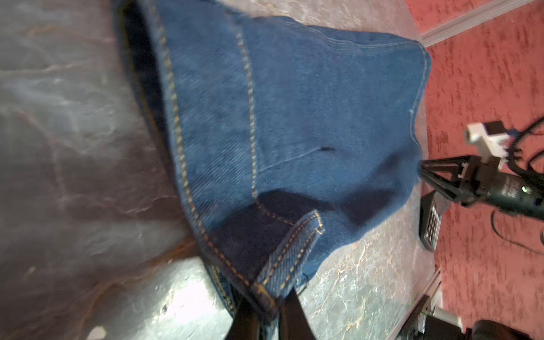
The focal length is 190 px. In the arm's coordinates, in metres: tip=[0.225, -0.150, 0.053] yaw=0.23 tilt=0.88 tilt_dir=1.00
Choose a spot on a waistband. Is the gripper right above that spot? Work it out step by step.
Waistband: at (265, 295)
Spot straight below the gripper: (221, 255)
Gap right in the image ≈ -0.015 m (as if seen from straight overhead; perspective puts the point's pixel right of the landing spot)
Gap up in the image ≈ 0.003 m
Image right, in the arm's axes = (cos(yaw), sin(yaw)) = (cos(0.23), sin(0.23)) = (0.974, 0.228)
Image up, in the arm's axes = (-sin(yaw), cos(yaw)) = (-0.228, 0.974)
Move = gap right × image right + gap up × image up = -0.015 × (0.974, 0.228) + 0.003 × (-0.228, 0.974) = (-0.015, 0.000) m
New position = tip + move = (0.225, -0.150) + (-0.015, 0.000) = (0.210, -0.150) m
Length of the move = √((-0.015)² + 0.000²) = 0.015 m
Lined up (within 0.02 m)? 0.015 < 0.02, so yes
